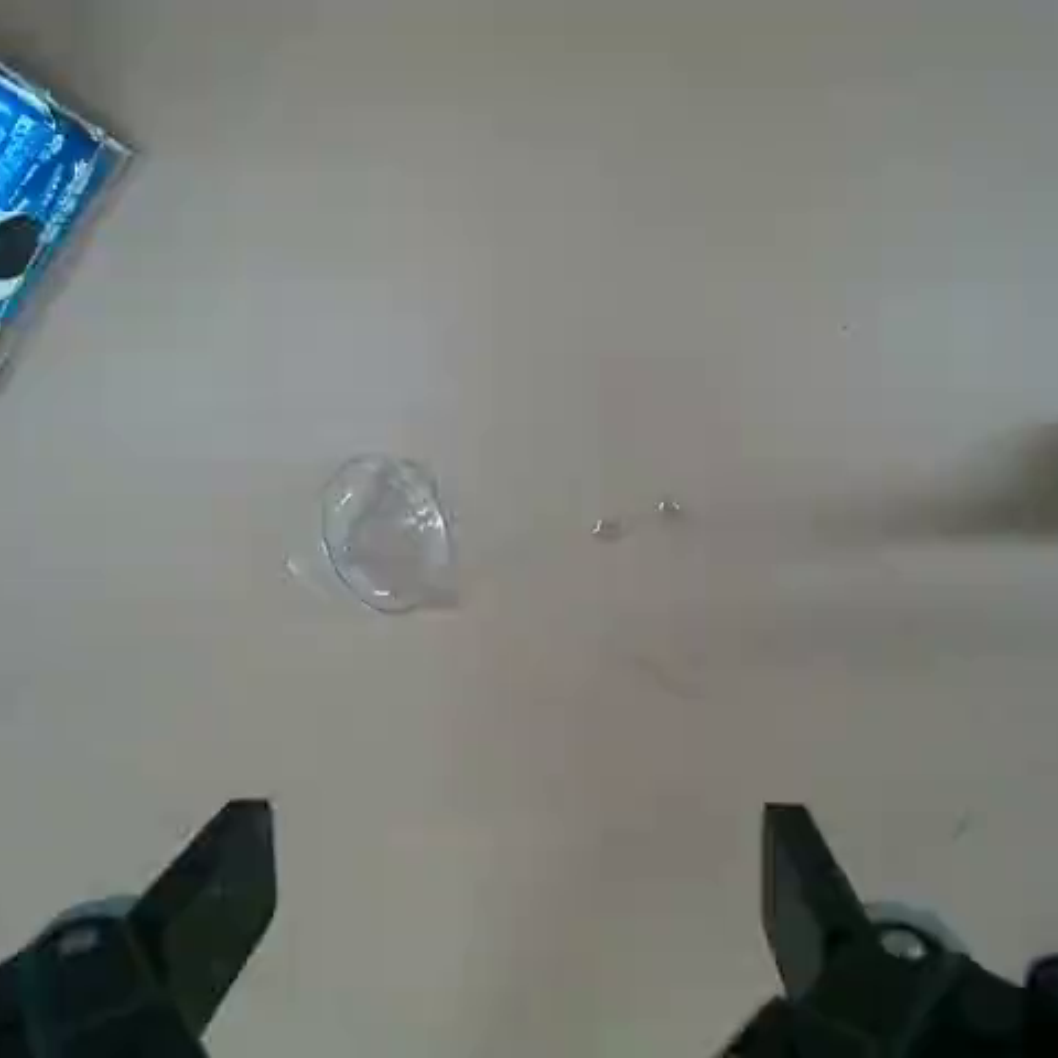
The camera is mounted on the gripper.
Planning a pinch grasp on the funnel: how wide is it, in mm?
101 millimetres
